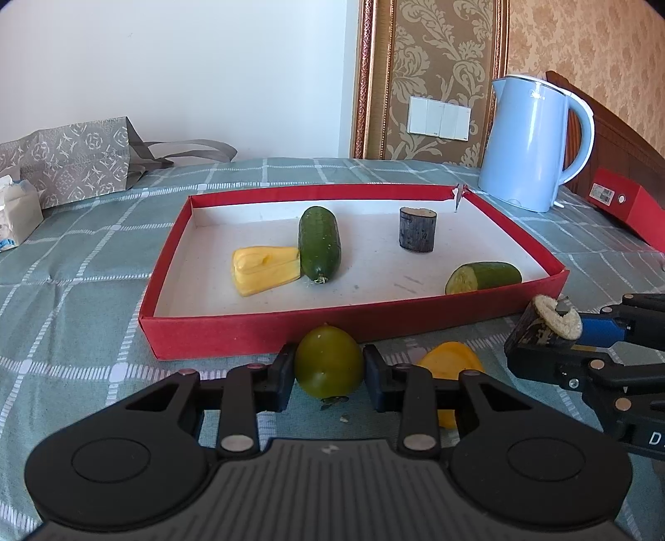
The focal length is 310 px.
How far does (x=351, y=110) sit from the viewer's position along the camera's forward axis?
61.4 cm

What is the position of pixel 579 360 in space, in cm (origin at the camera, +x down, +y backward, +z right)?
(3.7, -10.3, 11.3)

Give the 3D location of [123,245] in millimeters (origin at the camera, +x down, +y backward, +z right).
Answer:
(-33, -268, -211)

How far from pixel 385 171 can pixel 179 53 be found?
1.816 feet

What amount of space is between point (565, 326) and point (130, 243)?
0.361 metres

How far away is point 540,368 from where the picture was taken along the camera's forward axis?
123mm

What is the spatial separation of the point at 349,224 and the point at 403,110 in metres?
0.473

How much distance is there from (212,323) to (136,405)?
0.074 metres

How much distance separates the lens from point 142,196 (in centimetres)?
38.1

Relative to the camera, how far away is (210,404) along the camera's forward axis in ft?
0.296

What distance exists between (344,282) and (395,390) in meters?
0.141

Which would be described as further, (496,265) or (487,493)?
(496,265)

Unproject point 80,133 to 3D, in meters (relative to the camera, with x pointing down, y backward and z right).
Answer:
(-0.221, -0.322, -0.381)

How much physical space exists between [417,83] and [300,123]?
0.966 feet

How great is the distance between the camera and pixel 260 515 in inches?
1.60

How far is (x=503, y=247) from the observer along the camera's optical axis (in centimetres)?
28.9

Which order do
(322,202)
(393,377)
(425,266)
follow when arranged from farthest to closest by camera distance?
(322,202)
(425,266)
(393,377)

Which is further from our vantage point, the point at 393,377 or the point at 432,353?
the point at 432,353

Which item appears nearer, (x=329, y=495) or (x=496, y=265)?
(x=329, y=495)

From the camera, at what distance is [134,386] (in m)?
0.141

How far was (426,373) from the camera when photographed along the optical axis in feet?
0.310

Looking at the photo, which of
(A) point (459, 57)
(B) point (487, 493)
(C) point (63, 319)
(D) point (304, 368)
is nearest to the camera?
(B) point (487, 493)

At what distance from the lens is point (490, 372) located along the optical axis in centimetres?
16.9
